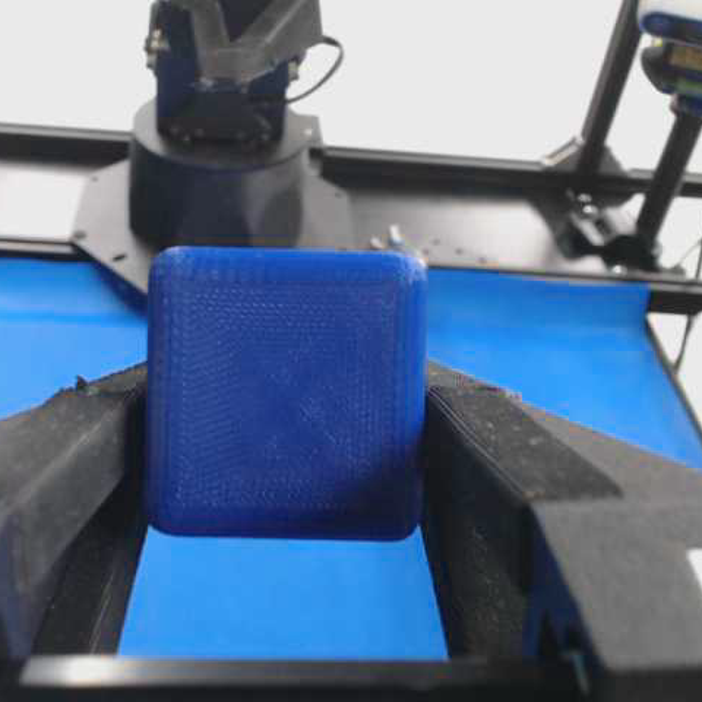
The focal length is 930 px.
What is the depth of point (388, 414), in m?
0.129
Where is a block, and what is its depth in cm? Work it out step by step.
Location: (285, 392)
Edges: (149, 391), (426, 396)
Span in the image = √((426 − 149)² + (396 − 391)²) = 277 px
True span ≈ 3.9 cm
Distance from the camera = focal length × true span ÷ span in the image = 930 × 3.9 ÷ 277 = 13.1 cm
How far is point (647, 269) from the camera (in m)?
0.726
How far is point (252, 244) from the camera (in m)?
0.640
